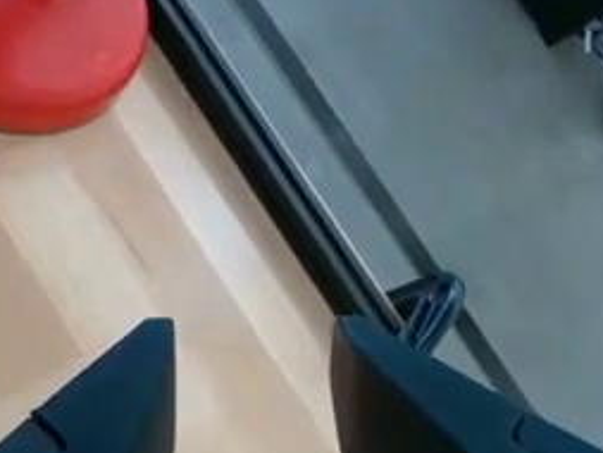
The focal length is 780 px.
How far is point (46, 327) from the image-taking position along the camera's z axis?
32.4 centimetres

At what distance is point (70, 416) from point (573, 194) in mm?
2409

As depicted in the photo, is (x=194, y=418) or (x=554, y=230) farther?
(x=554, y=230)

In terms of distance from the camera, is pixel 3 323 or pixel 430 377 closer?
pixel 430 377

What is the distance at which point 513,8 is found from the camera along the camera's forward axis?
102.02 inches

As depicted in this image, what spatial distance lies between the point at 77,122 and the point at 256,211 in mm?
110

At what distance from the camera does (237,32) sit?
1761mm

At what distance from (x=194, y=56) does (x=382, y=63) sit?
5.527 feet

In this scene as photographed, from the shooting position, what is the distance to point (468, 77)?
2262 mm

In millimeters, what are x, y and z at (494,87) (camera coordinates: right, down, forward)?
(545, -403, 2330)

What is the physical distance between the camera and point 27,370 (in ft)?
1.020

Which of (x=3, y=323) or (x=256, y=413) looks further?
(x=256, y=413)

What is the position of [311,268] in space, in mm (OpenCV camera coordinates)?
(4, 23, 428)

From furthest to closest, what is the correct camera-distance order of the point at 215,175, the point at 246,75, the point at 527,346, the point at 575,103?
the point at 575,103
the point at 527,346
the point at 246,75
the point at 215,175

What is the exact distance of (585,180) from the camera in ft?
7.922

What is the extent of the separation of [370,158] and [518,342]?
1.835ft

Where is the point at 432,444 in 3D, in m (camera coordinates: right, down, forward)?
(0.013, 0.022, 0.079)

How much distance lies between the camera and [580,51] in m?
2.734

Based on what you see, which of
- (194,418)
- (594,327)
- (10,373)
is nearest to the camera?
(10,373)

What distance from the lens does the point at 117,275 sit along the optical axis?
35.6 centimetres

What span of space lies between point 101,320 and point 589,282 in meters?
2.059

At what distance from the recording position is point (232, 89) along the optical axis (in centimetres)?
42.9

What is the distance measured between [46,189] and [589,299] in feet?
6.682
